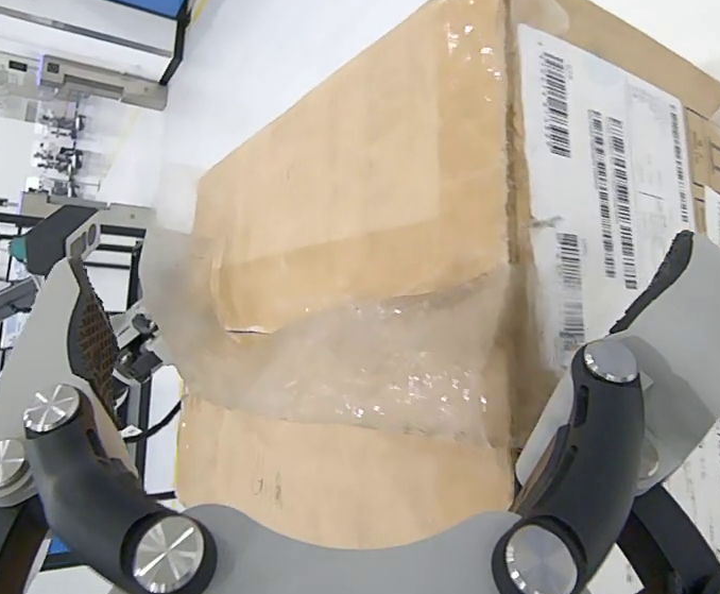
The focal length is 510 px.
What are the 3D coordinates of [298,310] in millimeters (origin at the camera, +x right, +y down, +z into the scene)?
(-30, 6, 235)

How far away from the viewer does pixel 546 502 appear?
70mm

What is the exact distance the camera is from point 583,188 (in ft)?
0.48

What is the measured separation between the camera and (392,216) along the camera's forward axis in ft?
0.57

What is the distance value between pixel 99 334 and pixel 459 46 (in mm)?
124

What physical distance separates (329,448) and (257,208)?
0.14 meters

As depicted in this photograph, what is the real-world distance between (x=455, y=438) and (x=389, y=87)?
0.390 feet

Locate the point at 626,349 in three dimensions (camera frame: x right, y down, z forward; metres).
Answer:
(0.043, 0.009, 0.084)

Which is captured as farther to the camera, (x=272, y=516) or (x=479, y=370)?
(x=272, y=516)

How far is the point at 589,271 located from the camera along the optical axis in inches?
5.75

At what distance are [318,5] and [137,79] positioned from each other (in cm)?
279.4

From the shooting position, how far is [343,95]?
20.5 cm

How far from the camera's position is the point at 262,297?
0.27 metres

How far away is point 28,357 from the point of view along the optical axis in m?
0.10

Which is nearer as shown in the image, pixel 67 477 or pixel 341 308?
pixel 67 477

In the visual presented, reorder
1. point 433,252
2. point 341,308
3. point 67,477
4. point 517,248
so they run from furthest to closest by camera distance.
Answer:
point 341,308 → point 433,252 → point 517,248 → point 67,477

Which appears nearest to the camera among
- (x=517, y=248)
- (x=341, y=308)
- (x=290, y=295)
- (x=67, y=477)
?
(x=67, y=477)

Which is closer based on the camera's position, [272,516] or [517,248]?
[517,248]

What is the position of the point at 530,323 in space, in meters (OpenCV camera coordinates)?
(0.042, 0.007, 0.132)

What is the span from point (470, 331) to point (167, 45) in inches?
183.90

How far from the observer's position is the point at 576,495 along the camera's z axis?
70 millimetres

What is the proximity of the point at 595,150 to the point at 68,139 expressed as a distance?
526.6cm

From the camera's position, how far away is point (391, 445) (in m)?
0.17
